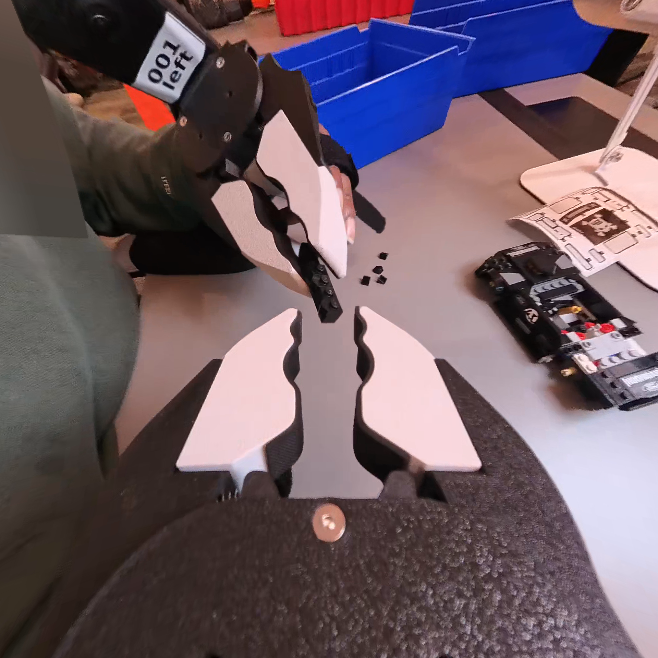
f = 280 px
the point at <652, 305> to the point at <452, 192> straight line (metres) ... 0.235
farther one between the point at <452, 192> and the point at <190, 3> ... point at <190, 3>
the point at <652, 305> camera range (metres) ... 0.248
further back: the point at <537, 407> or the point at <563, 521> ... point at <537, 407>
